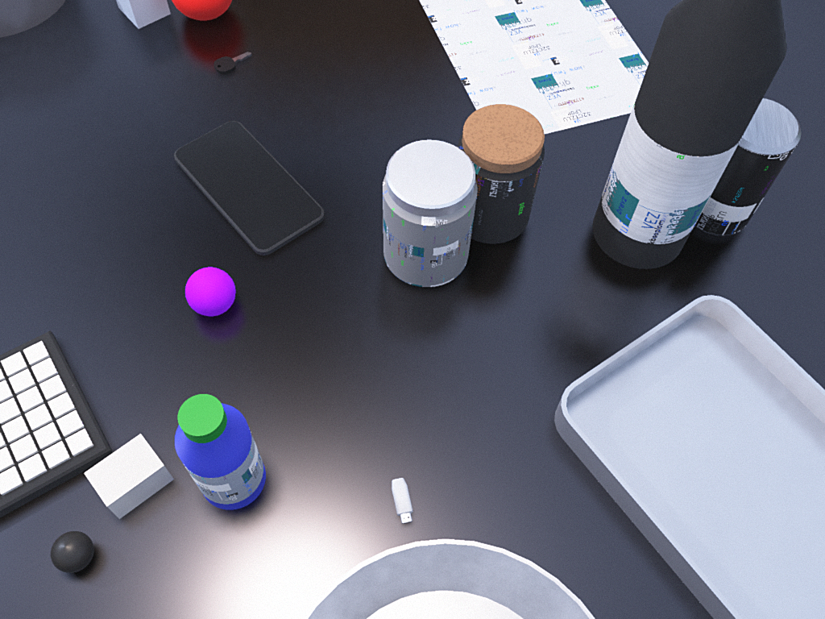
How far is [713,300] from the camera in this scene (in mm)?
694

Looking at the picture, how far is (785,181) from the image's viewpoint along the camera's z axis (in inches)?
31.67

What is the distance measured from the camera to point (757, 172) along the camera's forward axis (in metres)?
0.685

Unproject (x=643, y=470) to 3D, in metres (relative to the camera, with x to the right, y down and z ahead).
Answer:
(0.186, 0.130, 0.641)

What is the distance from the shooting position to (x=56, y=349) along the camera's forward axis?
67.3cm

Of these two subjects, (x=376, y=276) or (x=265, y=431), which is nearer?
(x=265, y=431)

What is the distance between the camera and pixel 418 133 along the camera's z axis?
2.715 feet

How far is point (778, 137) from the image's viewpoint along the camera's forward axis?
670 millimetres

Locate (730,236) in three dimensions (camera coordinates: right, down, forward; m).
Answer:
(0.307, -0.070, 0.767)

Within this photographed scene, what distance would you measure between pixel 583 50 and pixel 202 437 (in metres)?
0.627

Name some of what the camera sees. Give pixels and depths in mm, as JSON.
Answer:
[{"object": "ball", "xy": [72, 551], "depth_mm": 573}, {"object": "can", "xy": [751, 169], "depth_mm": 683}]

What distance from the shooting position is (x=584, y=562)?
0.605 metres

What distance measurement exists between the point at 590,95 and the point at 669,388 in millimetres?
352

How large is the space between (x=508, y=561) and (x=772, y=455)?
248 mm

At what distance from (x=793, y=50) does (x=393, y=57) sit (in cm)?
45.5

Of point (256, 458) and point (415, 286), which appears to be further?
point (415, 286)

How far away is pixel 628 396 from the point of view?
674 mm

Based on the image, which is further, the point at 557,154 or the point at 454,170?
the point at 557,154
